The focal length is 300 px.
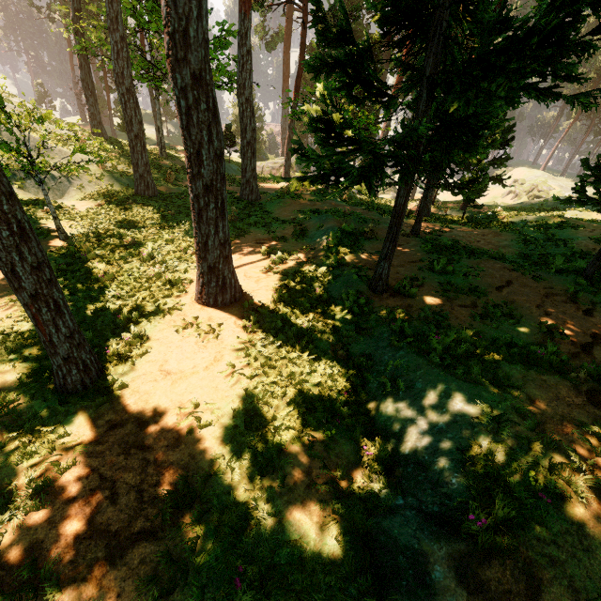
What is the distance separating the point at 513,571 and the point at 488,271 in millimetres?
9329

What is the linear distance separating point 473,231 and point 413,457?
16.5 m

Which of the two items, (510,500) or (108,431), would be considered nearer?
(510,500)

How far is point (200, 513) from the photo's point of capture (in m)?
4.20

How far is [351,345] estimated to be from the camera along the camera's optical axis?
7.52 metres

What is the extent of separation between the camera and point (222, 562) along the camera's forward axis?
3.81 metres

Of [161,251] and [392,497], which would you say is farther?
[161,251]

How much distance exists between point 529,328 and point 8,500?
10718 mm

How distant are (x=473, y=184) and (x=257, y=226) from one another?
10433 mm

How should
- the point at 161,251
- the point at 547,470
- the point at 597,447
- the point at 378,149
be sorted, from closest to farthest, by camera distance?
the point at 547,470, the point at 597,447, the point at 378,149, the point at 161,251

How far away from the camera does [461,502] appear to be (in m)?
3.86

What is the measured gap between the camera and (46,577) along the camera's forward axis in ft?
12.0

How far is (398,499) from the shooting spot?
4.40 m

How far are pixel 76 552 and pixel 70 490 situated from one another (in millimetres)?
963

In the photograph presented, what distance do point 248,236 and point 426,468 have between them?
39.5ft

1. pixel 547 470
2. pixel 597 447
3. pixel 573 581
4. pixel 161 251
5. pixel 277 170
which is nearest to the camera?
pixel 573 581

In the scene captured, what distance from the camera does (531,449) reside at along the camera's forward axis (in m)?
4.13

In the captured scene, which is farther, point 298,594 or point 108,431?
point 108,431

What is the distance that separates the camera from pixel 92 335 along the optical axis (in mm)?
7395

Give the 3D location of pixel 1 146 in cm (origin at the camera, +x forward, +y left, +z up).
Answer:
(937, 932, 482)

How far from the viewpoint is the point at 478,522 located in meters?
3.53

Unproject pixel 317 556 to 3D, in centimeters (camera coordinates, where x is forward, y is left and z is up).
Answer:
(393, -23, -335)

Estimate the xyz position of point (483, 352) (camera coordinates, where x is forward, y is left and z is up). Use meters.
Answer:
(6.29, -3.82, -1.09)
